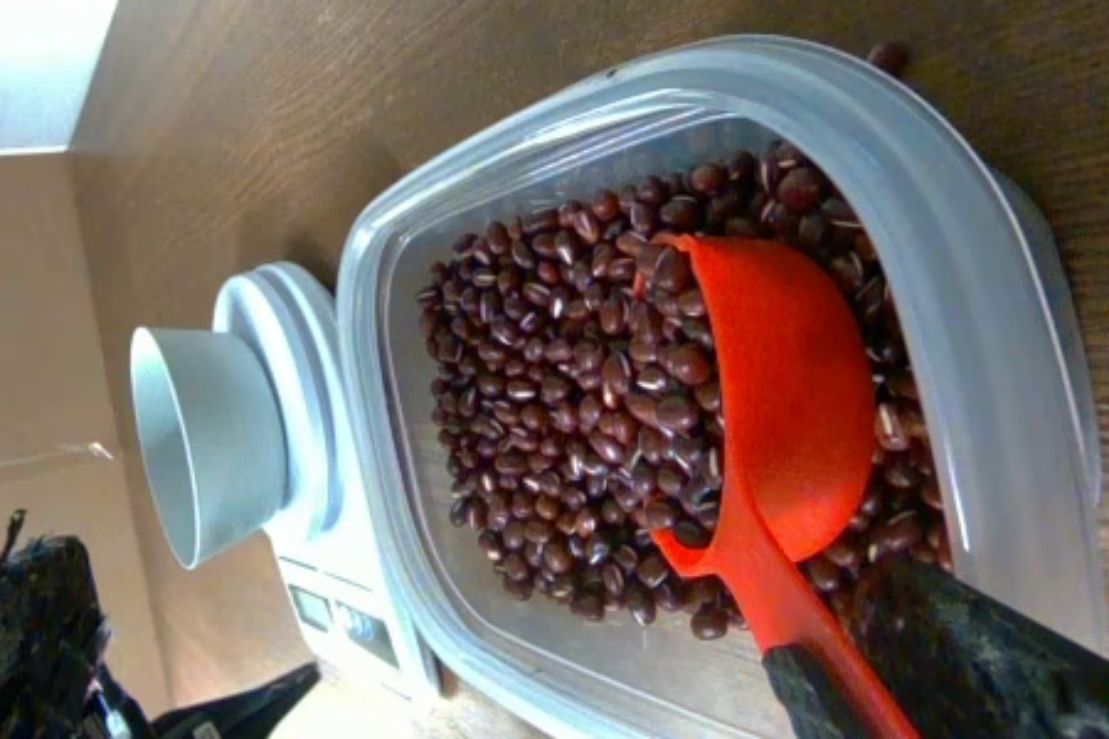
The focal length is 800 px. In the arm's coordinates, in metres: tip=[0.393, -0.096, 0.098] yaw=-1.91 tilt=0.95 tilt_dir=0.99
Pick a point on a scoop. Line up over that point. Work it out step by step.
Scoop: at (789, 348)
Going straight down, the gripper lands at: (942, 392)
Gap right in the image ≈ 0.001 m
Gap up in the image ≈ 0.021 m
Image right, in the arm's axes = (cos(yaw), sin(yaw)) = (cos(-1.91), sin(-1.91)) = (-0.333, -0.943)
Image up, in the arm's axes = (-sin(yaw), cos(yaw)) = (0.943, -0.333)
Move = gap right × image right + gap up × image up = 0.001 × (-0.333, -0.943) + 0.021 × (0.943, -0.333) = (0.019, -0.008) m
New position = tip + move = (0.393, -0.096) + (0.019, -0.008) = (0.412, -0.104) m
Length of the move = √(0.019² + (-0.008)²) = 0.021 m
Lined up already (within 0.02 m)? 0.021 ≥ 0.02, so no
